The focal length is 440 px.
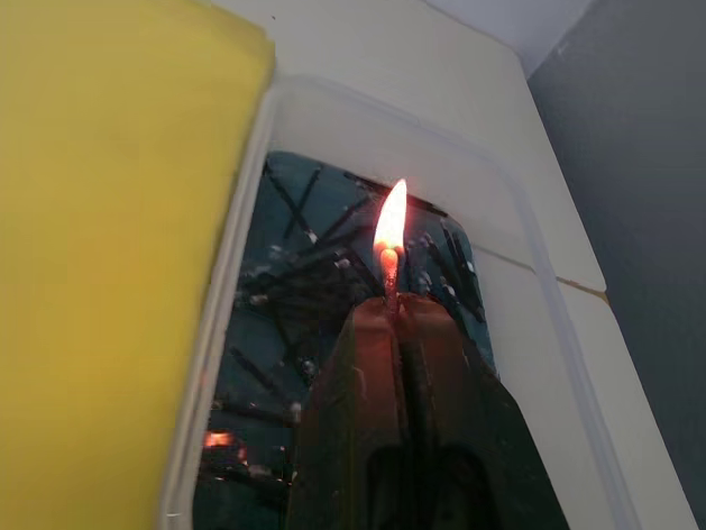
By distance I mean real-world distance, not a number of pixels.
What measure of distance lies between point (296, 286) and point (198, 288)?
42mm

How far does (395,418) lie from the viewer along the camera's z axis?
6.0 centimetres

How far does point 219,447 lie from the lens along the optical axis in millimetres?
148

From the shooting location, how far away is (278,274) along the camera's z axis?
0.197 m

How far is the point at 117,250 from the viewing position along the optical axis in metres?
0.174

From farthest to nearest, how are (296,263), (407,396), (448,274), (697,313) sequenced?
(697,313) → (448,274) → (296,263) → (407,396)

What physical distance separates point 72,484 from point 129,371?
3.7 cm

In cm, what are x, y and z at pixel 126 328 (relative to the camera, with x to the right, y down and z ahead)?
(-8.3, 2.3, 15.9)

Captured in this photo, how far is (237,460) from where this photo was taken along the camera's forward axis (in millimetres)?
148

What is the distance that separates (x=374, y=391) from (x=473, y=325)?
0.613 ft

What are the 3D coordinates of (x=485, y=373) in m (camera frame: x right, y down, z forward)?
(0.021, 0.018, 0.070)

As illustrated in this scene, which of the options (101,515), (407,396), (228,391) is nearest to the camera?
(407,396)

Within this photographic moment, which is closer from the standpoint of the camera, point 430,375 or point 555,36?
point 430,375

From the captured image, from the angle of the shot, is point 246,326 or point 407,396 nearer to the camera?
point 407,396

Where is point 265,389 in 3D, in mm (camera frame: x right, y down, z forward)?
(-33, 47, 166)

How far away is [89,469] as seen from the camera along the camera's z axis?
0.130m

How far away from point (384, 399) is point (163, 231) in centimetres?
15.7

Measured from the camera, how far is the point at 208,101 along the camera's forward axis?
0.251 metres

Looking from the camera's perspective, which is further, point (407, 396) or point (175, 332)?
point (175, 332)

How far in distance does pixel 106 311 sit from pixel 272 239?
0.248 ft

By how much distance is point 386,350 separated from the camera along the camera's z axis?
0.072m

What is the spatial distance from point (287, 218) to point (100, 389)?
0.356ft

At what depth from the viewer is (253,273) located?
19.2 centimetres
